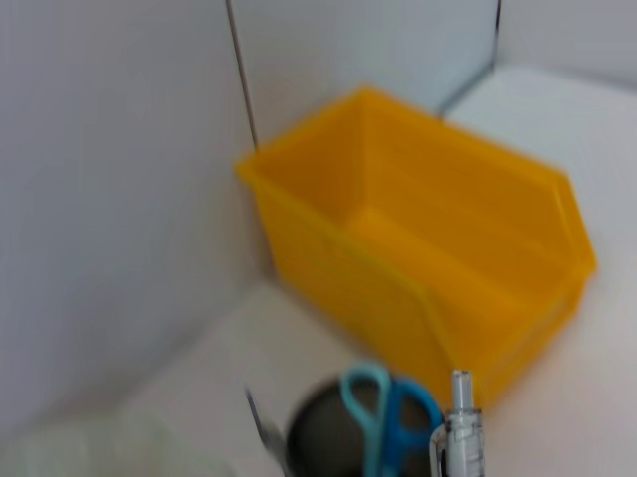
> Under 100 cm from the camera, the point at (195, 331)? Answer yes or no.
Yes
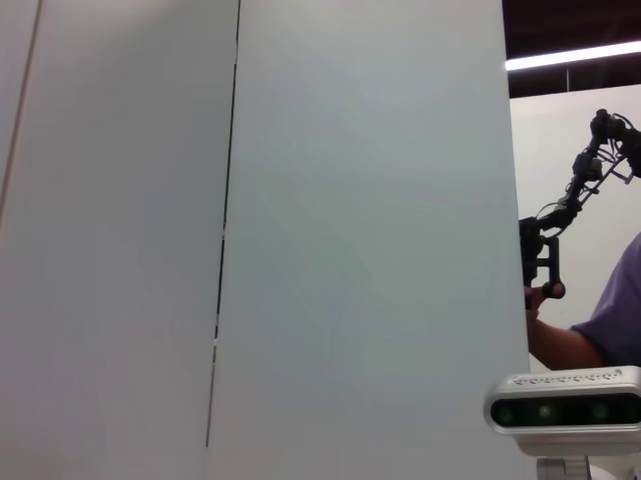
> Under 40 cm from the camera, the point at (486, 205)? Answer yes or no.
No
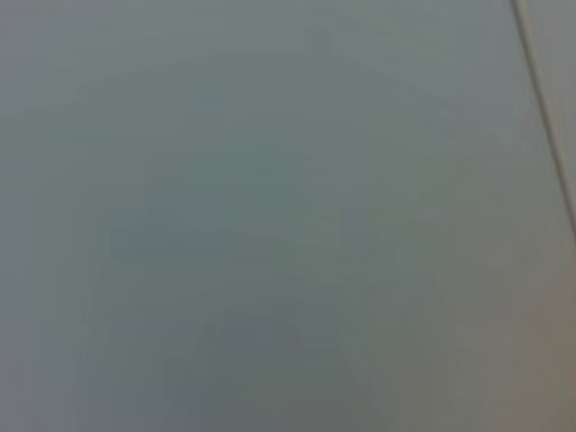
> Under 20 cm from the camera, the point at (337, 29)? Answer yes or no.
No
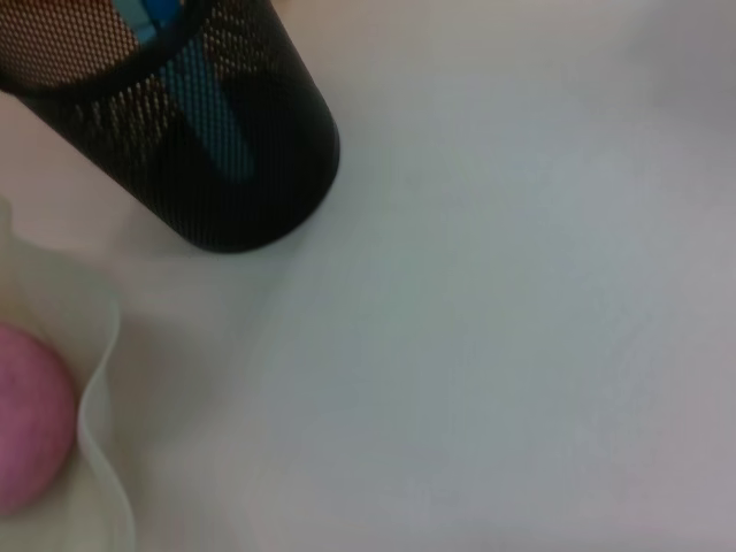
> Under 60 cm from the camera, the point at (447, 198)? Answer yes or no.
Yes
